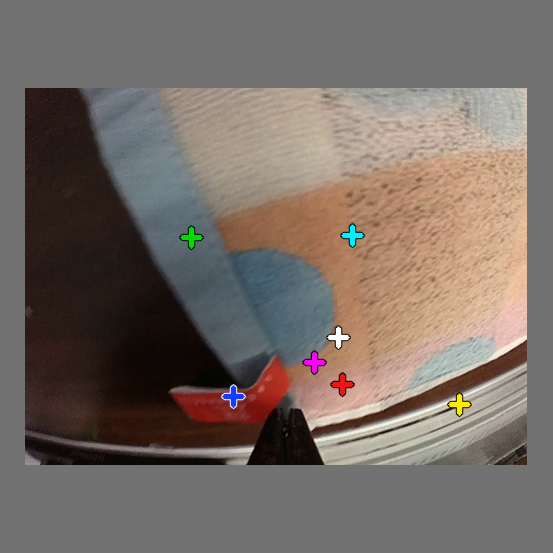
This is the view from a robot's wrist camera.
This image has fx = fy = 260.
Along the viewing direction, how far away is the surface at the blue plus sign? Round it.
Somewhere near 8 cm.

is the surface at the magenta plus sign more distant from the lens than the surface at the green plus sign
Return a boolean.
true

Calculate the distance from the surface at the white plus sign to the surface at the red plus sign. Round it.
Around 3 cm, point to point.

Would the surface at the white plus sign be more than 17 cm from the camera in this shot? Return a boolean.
false

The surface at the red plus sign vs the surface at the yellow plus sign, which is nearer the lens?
Going with the surface at the red plus sign.

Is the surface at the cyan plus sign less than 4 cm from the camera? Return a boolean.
false

